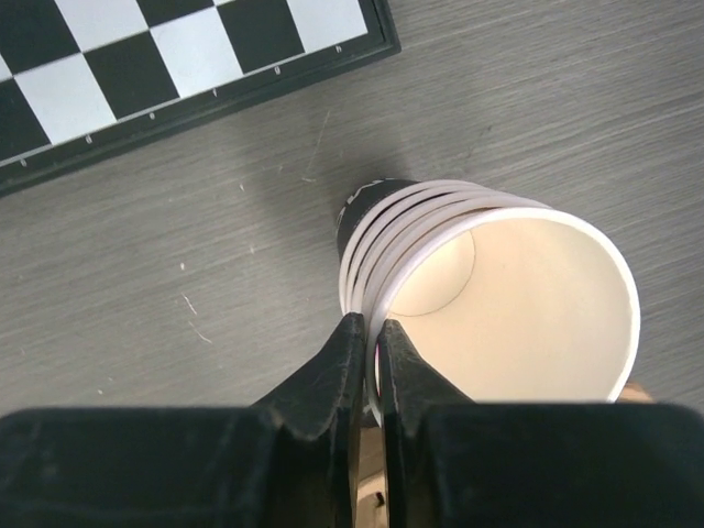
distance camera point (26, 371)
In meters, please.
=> 0.312m
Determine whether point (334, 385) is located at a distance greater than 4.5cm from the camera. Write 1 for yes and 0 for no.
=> 1
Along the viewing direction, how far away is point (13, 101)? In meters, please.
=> 0.251m
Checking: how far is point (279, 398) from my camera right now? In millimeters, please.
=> 85mm
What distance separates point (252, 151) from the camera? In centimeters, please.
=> 29.1cm
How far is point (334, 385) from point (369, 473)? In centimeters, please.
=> 20.8cm
